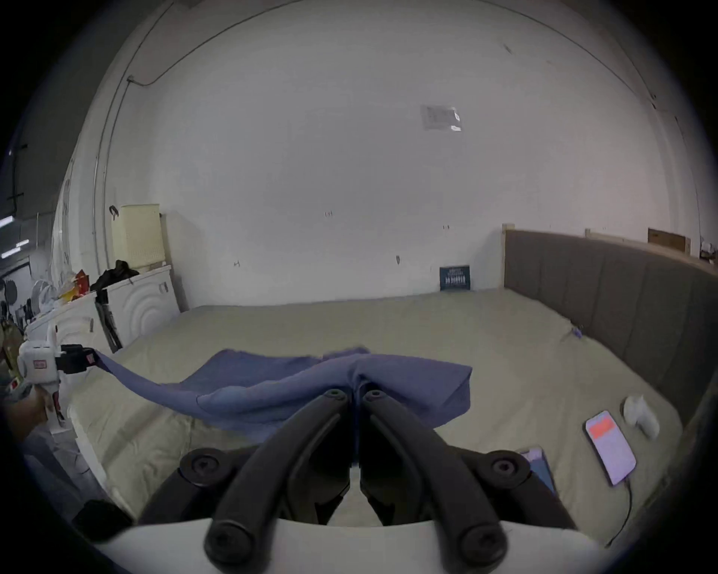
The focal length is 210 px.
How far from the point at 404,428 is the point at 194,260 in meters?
1.682

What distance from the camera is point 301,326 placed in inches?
32.59

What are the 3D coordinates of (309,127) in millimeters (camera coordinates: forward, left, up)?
(932, 273, 882)

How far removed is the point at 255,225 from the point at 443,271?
109.2 centimetres

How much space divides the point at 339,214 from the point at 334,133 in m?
0.461

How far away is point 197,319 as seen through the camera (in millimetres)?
1011

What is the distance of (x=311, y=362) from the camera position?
53.5cm

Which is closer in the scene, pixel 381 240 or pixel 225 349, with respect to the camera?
pixel 225 349

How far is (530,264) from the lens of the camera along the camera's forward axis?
70.5 cm

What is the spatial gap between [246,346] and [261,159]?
101.9cm

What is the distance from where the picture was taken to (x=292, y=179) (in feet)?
3.359

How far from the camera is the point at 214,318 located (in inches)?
39.70

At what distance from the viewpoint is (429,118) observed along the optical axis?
868 millimetres

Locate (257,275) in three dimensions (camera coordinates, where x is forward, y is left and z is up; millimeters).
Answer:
(1195, 619, 71)

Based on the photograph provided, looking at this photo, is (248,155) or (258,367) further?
(248,155)

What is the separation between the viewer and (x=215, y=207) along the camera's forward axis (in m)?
1.102

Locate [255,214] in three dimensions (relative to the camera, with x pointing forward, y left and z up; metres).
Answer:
(1.094, 0.601, 0.426)

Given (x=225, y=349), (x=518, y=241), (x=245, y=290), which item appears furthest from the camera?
(x=245, y=290)

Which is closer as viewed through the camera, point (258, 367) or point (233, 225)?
point (258, 367)

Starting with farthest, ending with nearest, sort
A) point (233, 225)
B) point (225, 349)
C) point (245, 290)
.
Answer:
point (245, 290)
point (233, 225)
point (225, 349)

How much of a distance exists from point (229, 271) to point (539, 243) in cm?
166.2

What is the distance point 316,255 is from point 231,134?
100.2cm

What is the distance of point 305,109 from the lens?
90.0 centimetres
